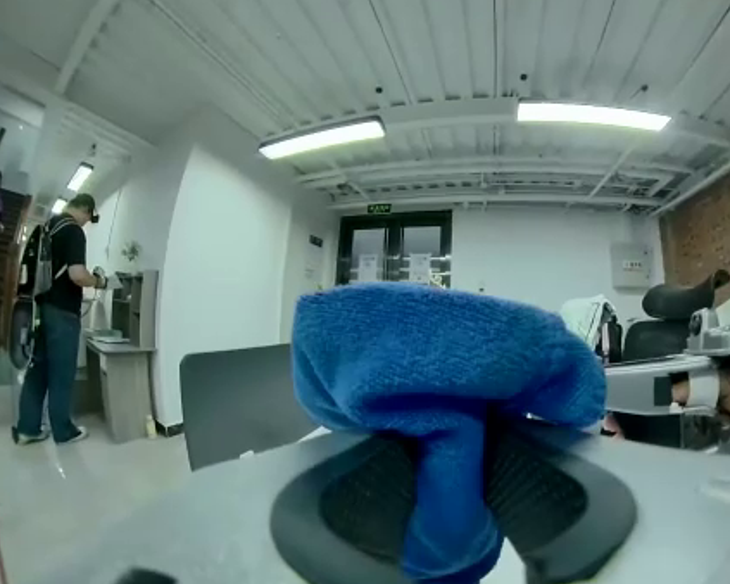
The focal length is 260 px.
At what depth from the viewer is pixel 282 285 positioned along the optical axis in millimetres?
3321

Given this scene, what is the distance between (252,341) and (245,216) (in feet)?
4.345

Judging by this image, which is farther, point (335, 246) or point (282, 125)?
point (335, 246)

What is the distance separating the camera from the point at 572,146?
1.995 metres

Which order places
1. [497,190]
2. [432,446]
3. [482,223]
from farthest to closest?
[482,223] > [497,190] > [432,446]

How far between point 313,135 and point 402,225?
7.819 feet

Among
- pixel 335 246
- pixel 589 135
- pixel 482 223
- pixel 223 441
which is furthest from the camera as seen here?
pixel 335 246

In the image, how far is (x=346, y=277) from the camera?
446.5 cm

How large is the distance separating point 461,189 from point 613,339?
2.773m

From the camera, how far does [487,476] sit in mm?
81

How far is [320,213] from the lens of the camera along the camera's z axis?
401.7cm

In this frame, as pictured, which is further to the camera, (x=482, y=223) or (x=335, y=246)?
(x=335, y=246)

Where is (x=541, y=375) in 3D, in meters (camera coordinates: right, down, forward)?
(0.052, 0.026, 0.065)

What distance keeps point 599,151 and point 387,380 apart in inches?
136.99

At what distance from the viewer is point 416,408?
7.6 cm

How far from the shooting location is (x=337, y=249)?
4494 millimetres

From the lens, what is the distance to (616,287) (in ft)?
8.241

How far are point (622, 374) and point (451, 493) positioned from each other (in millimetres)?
126

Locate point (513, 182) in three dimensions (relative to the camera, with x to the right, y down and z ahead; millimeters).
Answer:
(1924, -1517, 2967)

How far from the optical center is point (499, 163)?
245.1 cm

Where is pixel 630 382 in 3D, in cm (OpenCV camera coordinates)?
(15.0, 5.6, 9.7)

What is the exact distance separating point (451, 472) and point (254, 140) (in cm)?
344.2

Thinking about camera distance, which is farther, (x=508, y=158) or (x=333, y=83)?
(x=508, y=158)
